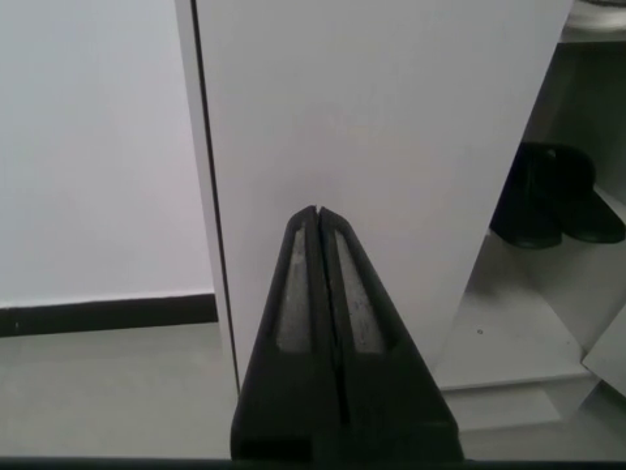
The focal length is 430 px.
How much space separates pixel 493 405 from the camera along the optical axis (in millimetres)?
632

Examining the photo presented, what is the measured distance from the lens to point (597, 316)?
0.546 m

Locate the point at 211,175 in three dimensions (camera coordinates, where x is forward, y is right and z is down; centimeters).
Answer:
(27.2, -6.5, -3.8)

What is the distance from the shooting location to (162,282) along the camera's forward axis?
0.670m

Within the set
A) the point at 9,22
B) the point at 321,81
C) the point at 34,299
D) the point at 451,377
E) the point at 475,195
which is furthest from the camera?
the point at 34,299

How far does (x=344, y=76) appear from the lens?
25.5 centimetres

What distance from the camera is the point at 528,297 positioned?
650 mm

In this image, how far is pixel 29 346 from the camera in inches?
26.33

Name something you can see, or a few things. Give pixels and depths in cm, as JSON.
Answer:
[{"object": "floor", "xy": [63, 392], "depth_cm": 61.7}]

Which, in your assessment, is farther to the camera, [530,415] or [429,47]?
[530,415]

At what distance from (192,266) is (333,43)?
491 millimetres

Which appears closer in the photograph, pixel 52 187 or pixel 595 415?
pixel 52 187

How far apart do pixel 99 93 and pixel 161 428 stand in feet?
1.493

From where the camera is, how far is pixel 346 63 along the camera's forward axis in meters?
0.251

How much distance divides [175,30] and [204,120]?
0.275 meters

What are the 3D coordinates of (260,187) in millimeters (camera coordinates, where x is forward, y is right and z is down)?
(289, -36, -32)

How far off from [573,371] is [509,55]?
17.66 inches

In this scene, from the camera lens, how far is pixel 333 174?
0.296 metres
